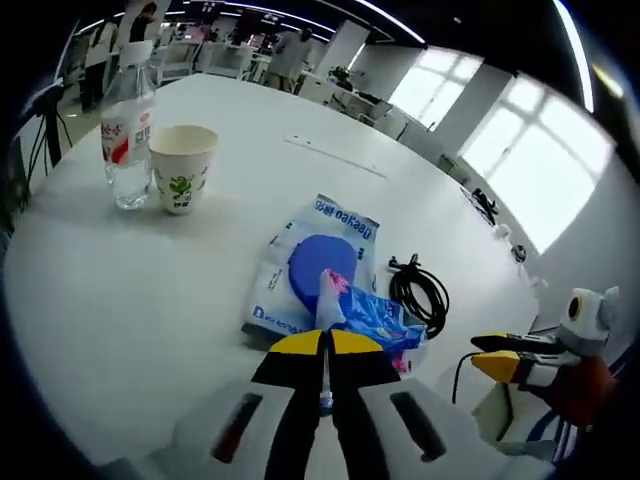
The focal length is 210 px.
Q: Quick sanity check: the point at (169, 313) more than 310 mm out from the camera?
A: no
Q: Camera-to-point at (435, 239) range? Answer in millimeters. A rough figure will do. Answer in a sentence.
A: From where the picture was taken, the point at (435, 239) is about 446 mm away.
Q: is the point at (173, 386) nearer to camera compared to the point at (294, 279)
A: yes
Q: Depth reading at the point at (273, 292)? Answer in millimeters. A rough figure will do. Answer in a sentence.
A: From the viewpoint of this photo, the point at (273, 292) is 185 mm away.
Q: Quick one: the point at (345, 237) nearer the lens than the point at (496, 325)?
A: yes
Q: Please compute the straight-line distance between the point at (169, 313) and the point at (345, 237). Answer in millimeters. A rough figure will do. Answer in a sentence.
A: As the crow flies, the point at (169, 313) to the point at (345, 237) is 225 mm.
